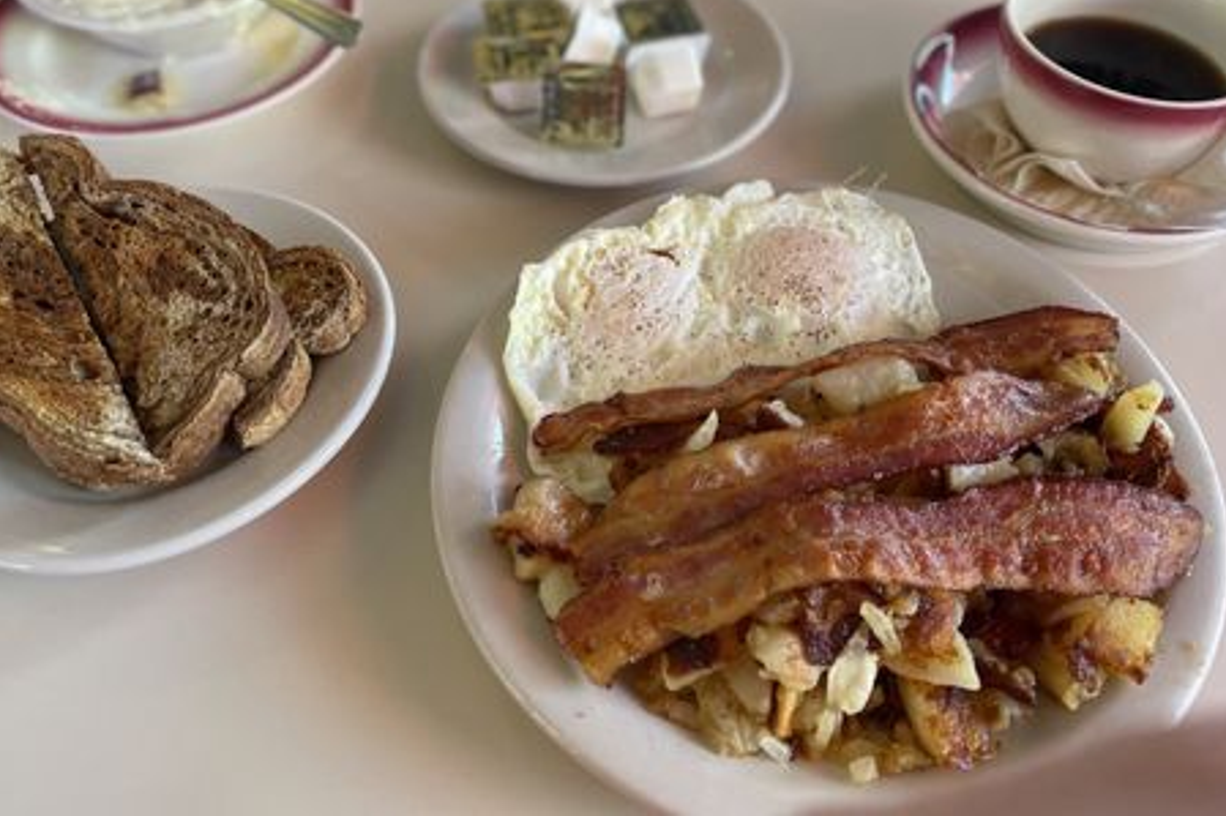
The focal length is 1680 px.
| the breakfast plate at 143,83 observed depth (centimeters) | 63.4 |
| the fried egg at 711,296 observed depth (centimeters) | 54.2 |
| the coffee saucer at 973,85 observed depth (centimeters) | 63.3 |
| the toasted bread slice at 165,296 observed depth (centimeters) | 52.3 |
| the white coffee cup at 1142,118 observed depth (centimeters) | 55.3 |
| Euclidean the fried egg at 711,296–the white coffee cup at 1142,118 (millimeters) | 155 |
